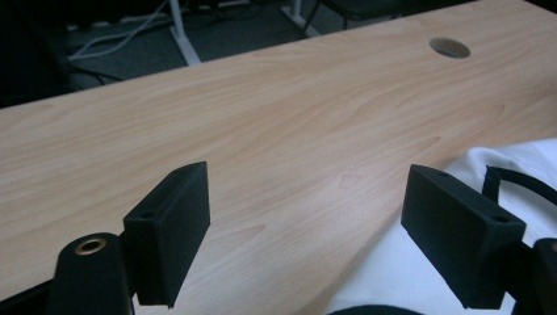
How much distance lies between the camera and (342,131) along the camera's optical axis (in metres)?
0.25

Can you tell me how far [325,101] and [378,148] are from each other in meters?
0.07

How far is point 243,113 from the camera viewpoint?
0.26 meters

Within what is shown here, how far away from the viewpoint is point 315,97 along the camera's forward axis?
277 mm

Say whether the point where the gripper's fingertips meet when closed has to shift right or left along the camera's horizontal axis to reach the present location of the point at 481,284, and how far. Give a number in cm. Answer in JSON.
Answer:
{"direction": "right", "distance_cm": 3.9}

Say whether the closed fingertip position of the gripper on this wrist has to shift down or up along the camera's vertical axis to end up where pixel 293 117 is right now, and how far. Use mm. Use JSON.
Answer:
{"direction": "up", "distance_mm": 44}

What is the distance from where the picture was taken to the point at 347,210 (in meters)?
0.20

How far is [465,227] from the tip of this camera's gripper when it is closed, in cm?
5.7

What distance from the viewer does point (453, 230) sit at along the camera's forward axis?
76mm

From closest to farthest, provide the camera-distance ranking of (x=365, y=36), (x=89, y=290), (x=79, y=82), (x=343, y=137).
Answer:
1. (x=89, y=290)
2. (x=343, y=137)
3. (x=365, y=36)
4. (x=79, y=82)

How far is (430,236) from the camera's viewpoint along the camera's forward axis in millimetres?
86

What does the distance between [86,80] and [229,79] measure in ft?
4.73

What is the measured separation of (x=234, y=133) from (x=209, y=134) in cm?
2.1

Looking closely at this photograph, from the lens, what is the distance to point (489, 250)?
0.07m

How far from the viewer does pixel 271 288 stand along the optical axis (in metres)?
0.17

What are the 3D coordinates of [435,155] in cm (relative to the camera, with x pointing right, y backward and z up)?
(13.1, -23.8, 0.2)

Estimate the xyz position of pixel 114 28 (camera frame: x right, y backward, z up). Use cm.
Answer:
(-98.0, -169.4, 77.8)

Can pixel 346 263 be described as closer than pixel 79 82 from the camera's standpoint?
Yes

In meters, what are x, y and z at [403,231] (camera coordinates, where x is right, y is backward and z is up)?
(0.078, -0.176, -0.046)

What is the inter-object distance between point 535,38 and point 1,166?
1.965 feet

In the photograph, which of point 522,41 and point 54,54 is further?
point 54,54

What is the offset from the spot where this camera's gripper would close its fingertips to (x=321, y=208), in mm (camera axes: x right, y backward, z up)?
(20, -87, -28)

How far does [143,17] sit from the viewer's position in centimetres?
174.7

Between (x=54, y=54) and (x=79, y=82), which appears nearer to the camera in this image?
(x=54, y=54)

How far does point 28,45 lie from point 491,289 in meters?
1.43

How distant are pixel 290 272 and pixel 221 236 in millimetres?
49

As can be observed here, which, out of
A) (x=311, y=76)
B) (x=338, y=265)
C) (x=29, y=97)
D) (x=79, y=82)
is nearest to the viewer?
(x=338, y=265)
